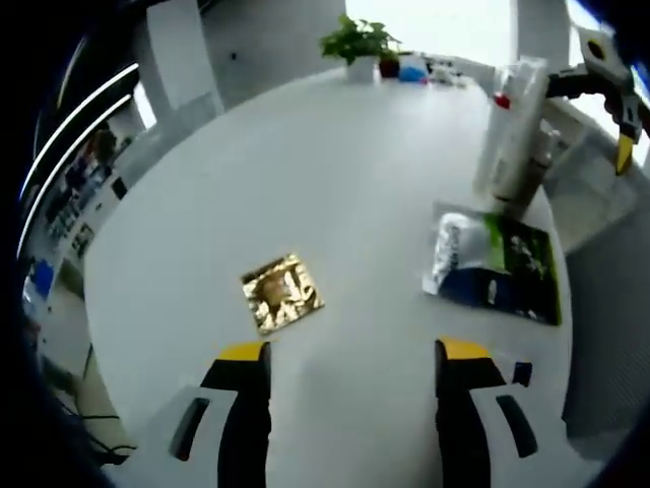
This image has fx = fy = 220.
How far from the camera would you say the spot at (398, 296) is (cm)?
Approximately 16.7 centimeters.
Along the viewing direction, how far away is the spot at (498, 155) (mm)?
Close to 160 millimeters.
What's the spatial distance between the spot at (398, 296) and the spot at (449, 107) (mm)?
Best guess: 578 millimeters.
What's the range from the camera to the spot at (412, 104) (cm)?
46.3 centimeters.
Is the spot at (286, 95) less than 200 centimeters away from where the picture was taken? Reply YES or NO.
YES
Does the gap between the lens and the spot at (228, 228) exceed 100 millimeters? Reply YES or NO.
YES
